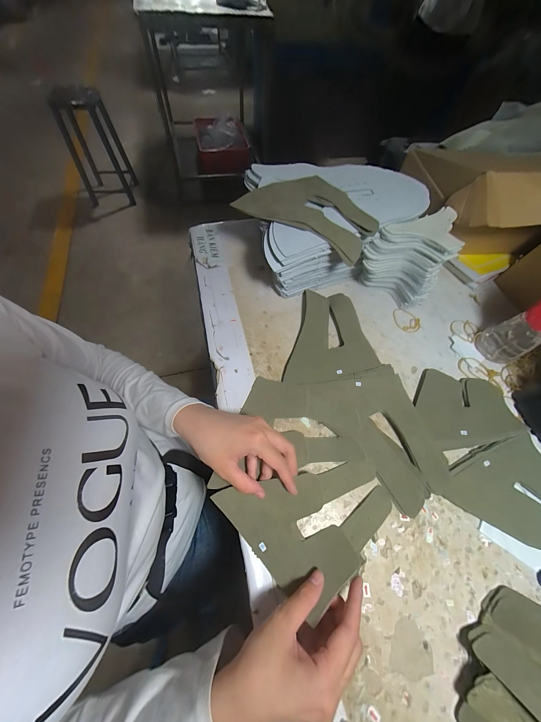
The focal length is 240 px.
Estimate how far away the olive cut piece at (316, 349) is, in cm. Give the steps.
Edges: (285, 364), (380, 363)
Actual size ~ 15.0 cm
Size in the image = sqrt((380 - 285)**2 + (364 - 363)**2) = 95 px
Distance = focal length * actual size / size in the image = 240 * 15.0 / 95 = 37.9 cm
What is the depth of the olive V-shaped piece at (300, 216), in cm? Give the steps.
Edges: (233, 202), (356, 264)
Actual size ~ 20.3 cm
Size in the image = sqrt((356 - 233)**2 + (264 - 202)**2) = 138 px
Distance = focal length * actual size / size in the image = 240 * 20.3 / 138 = 35.3 cm
